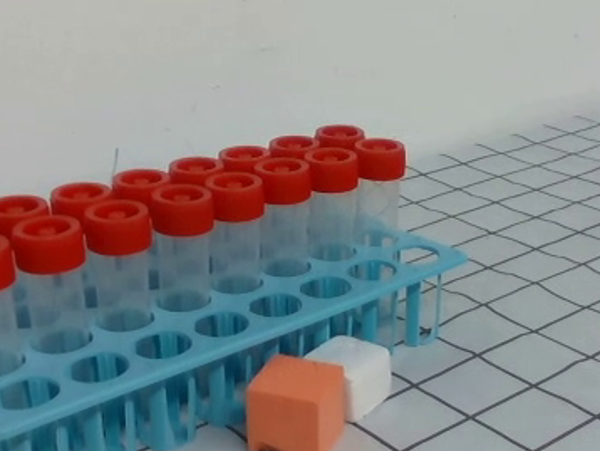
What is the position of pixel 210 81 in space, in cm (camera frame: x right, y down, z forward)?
(-6.4, -10.4, 75.0)

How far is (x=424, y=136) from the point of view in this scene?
0.923m

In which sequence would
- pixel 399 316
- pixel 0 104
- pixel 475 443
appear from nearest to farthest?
pixel 475 443
pixel 399 316
pixel 0 104

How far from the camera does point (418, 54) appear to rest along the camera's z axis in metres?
0.880

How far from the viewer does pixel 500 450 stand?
1.577ft

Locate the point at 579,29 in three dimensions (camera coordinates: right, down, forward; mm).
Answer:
(277, -195, 1016)

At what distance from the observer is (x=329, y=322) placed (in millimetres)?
516

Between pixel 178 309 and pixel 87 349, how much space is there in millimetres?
51

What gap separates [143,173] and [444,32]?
0.433 meters

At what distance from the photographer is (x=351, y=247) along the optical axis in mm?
552

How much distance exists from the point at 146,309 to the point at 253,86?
0.318m

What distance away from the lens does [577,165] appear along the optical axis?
3.041ft

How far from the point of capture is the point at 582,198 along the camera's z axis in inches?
32.77

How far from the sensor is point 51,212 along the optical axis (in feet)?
1.616

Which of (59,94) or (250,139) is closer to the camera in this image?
(59,94)

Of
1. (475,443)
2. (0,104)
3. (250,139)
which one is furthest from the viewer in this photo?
(250,139)

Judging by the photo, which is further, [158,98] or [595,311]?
[158,98]

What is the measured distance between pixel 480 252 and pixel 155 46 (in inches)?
10.45

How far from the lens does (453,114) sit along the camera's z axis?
36.98 inches

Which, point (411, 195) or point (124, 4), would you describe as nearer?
point (124, 4)

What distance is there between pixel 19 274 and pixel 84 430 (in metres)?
0.075

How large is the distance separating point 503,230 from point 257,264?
0.997 ft

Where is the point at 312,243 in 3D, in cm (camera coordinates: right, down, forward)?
(0.7, 1.0, 54.5)
